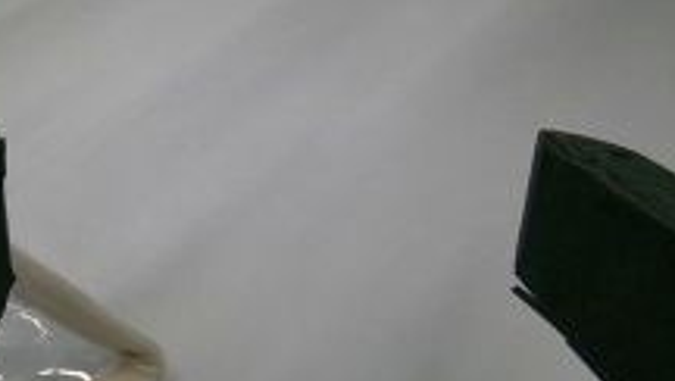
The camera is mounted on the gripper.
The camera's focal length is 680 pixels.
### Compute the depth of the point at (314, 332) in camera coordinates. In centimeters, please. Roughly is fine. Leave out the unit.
17

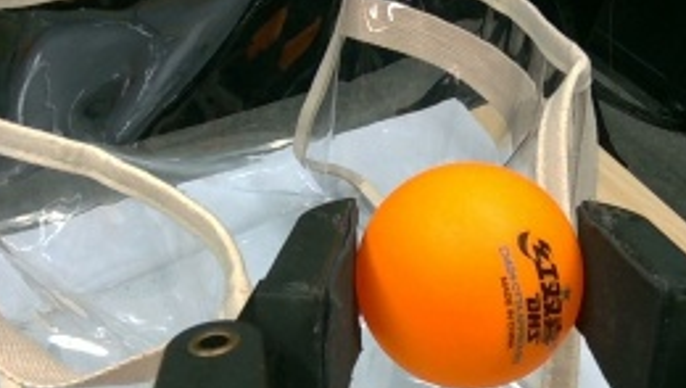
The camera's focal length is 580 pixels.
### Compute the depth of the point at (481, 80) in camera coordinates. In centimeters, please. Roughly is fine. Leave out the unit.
30

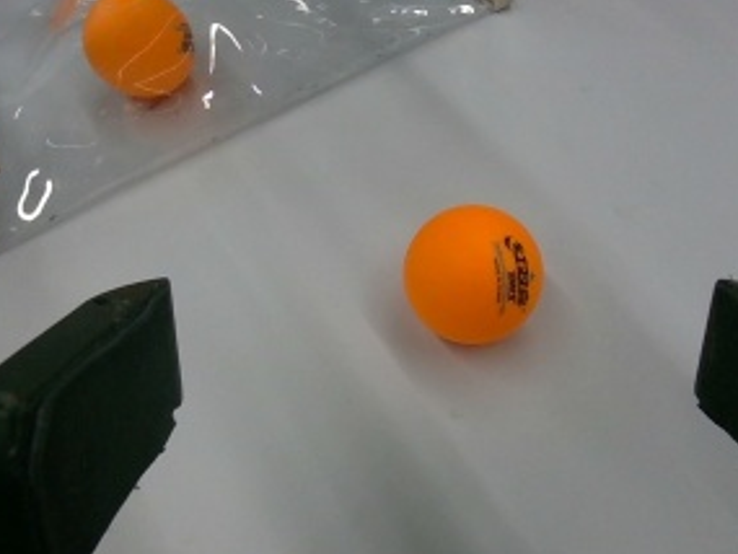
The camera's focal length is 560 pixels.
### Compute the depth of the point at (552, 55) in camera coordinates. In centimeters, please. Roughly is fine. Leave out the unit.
24

